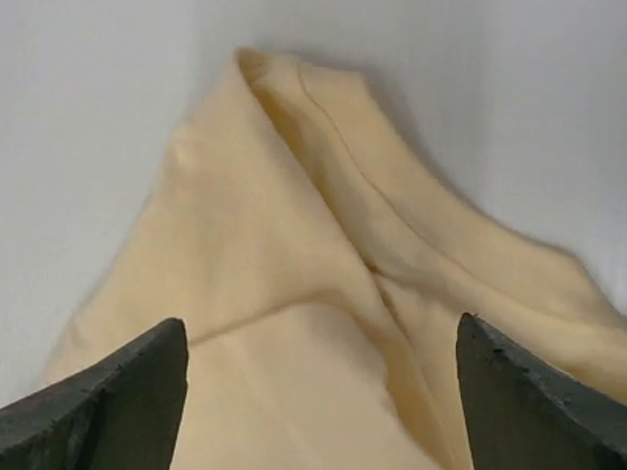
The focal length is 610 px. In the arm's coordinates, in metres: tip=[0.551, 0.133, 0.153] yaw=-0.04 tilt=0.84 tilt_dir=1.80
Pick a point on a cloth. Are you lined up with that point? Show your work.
Cloth: pixel (319, 265)
Going straight down, the gripper lands at: (409, 272)
Error right in the image ≈ -0.042 m
Error up in the image ≈ 0.001 m
Image right, in the arm's axes = (cos(yaw), sin(yaw)) = (cos(-0.04), sin(-0.04)) = (0.999, -0.040)
Image up, in the arm's axes = (-sin(yaw), cos(yaw)) = (0.040, 0.999)
Move = error right × image right + error up × image up = -0.042 × (0.999, -0.040) + 0.001 × (0.040, 0.999) = (-0.042, 0.003) m
Goal = tip + move = (0.551, 0.133) + (-0.042, 0.003) = (0.509, 0.136) m
Distance to move = √((-0.042)² + 0.003²) = 0.042 m
Lined up (within 0.02 m)? 0.042 ≥ 0.02, so no
